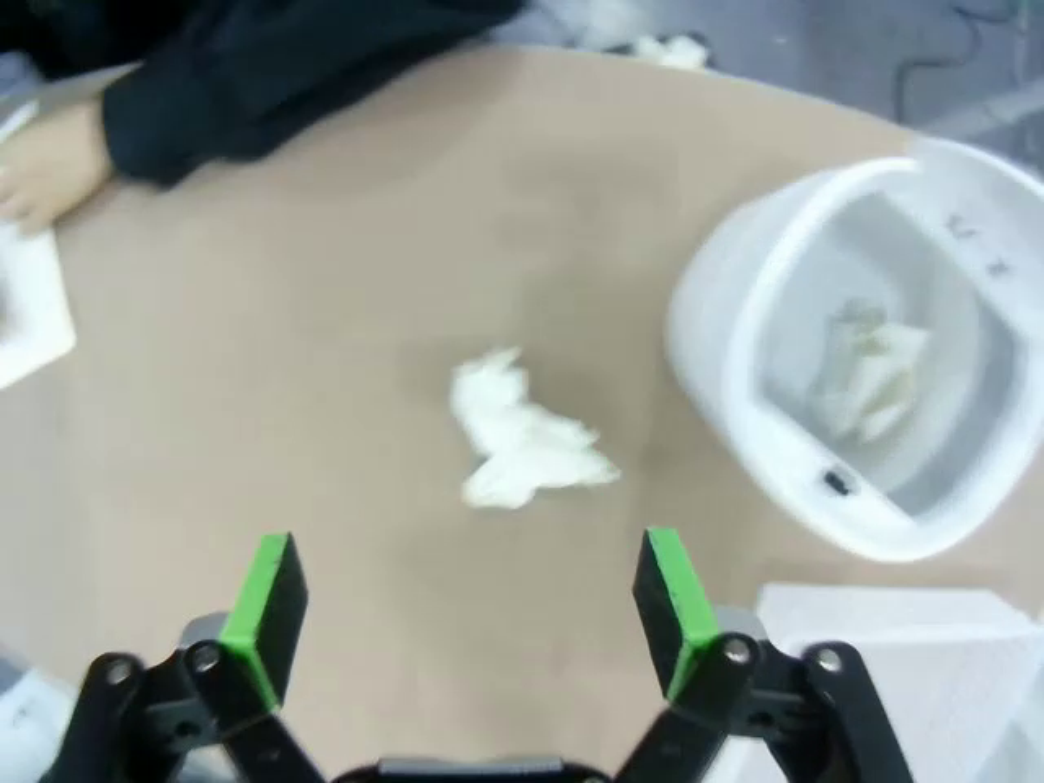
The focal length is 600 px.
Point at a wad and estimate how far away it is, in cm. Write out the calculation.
Position in the image: (522, 442)
Edges: (505, 350), (542, 489)
Size in pixels = √((542 − 505)² + (489 − 350)²) = 144 px
Physical size ≈ 7.7 cm
Distance = focal length × physical size ÷ size in pixels = 600 × 7.7 ÷ 144 = 32.1 cm
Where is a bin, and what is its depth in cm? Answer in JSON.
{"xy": [767, 424], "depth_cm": 18.5}
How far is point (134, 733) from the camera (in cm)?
7.4
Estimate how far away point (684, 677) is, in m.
0.101
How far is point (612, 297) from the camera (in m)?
0.309
